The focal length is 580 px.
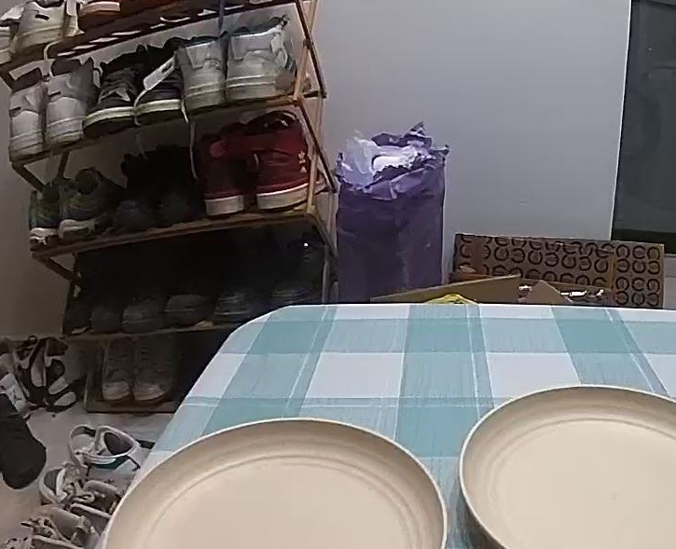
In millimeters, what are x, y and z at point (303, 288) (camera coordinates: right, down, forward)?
(-69, 26, 1150)

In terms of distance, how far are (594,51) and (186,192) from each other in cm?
88.3

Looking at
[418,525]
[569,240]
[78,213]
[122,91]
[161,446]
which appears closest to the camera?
[418,525]

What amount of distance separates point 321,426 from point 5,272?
1.58 meters

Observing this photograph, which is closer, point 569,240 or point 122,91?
point 122,91

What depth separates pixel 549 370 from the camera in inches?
18.03

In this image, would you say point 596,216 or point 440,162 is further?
point 596,216

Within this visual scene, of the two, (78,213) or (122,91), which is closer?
(122,91)

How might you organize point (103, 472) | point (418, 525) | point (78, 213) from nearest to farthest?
point (418, 525), point (103, 472), point (78, 213)

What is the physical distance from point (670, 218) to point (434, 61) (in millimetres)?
1200

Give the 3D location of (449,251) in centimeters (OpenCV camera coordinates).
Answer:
(25.0, -5.5, 128.5)

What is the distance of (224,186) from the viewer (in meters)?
1.07

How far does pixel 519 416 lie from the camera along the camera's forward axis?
14.59 inches

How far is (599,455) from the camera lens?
342mm

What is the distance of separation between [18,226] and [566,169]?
4.820 ft

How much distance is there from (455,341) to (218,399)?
8.72 inches

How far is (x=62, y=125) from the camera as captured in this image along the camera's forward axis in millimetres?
1011

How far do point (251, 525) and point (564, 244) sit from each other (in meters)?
1.08

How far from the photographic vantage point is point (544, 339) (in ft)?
1.68

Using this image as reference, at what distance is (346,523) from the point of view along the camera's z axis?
0.31 meters

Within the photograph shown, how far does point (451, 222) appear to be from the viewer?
4.186ft

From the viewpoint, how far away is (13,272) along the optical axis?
1.55m

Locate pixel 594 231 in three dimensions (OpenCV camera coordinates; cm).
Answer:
(58.2, -11.6, 123.4)
